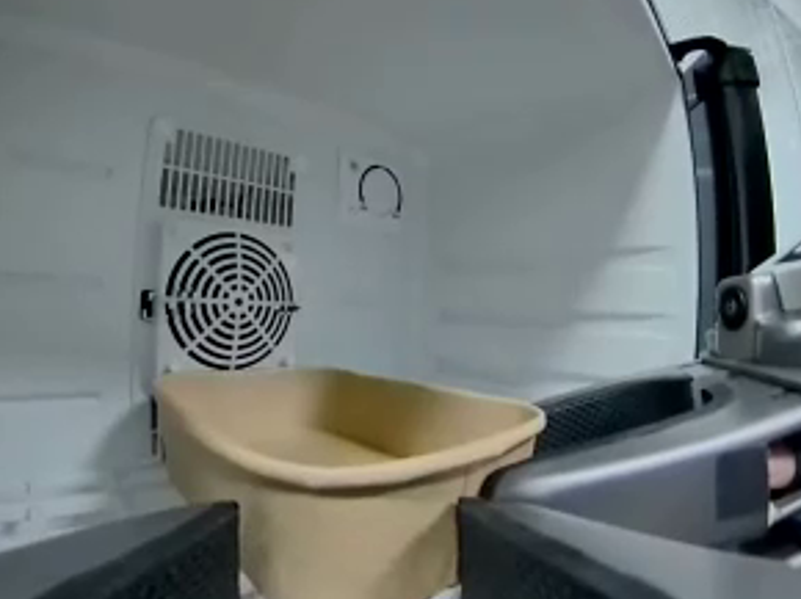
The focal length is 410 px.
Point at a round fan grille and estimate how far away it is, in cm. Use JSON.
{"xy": [225, 296], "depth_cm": 23.2}
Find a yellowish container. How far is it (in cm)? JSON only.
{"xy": [349, 473], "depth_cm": 8.5}
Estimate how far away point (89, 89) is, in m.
0.186
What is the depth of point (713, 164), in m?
0.202
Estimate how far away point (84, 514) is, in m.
0.188
